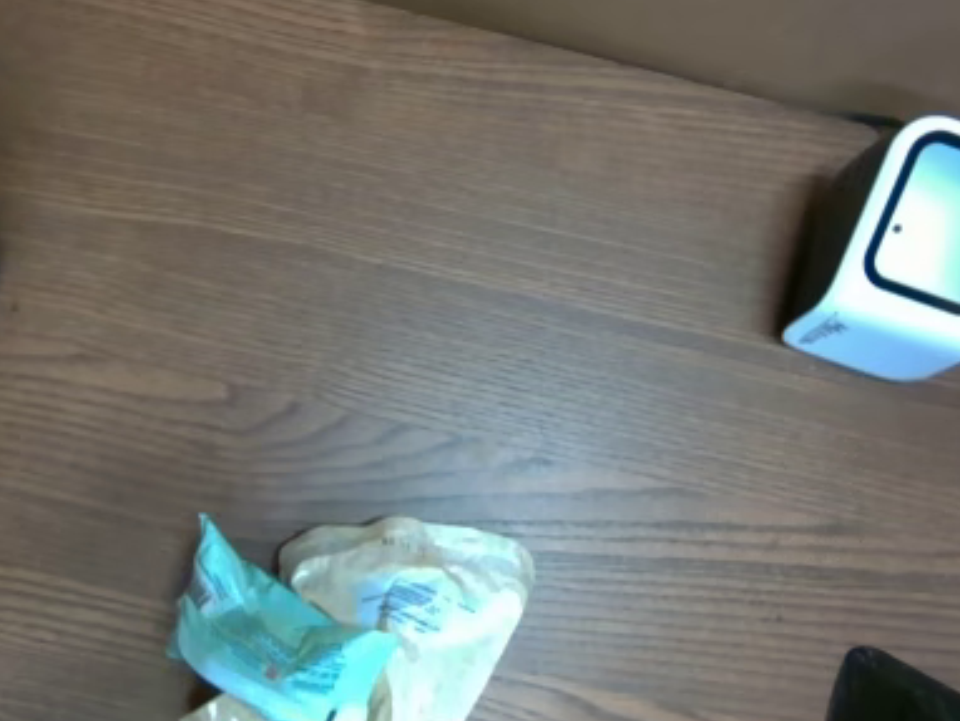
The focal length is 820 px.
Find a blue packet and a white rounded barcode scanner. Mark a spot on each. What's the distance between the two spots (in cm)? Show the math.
Blue packet: pixel (300, 664), depth ≈ 37.1 cm
White rounded barcode scanner: pixel (926, 217), depth ≈ 42.4 cm
Difference in the image plane ≈ 38.8 cm
Depth difference = 42.4 - 37.1 = 5.3 cm
Distance = sqrt(difference in the image plane^2 + depth difference^2) = sqrt(38.8^2 + 5.3^2) = 39.2 cm
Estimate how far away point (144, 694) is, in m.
0.433
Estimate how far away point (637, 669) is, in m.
0.454
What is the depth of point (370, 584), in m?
0.406
